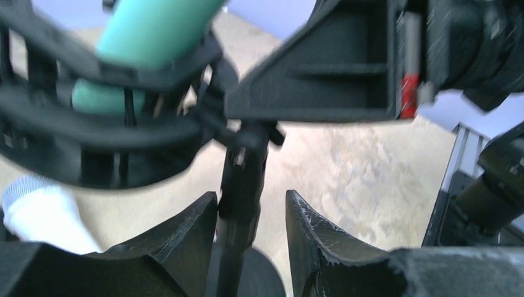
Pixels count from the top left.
Operator: If objects are stored in an array ordered by image column, with index 0 at the left, which gets index 0: the green microphone near column 155, row 30 or the white microphone near column 42, row 219?
Robot: The white microphone
Operator: Sweeping sideways from the photo's centre, which direction gets you to the edge without ever passing the white microphone near column 42, row 219, left or right?
Robot: Right
Operator: Is the horizontal gap from the green microphone near column 155, row 30 to the right edge bigger than half the image width?
Robot: Yes
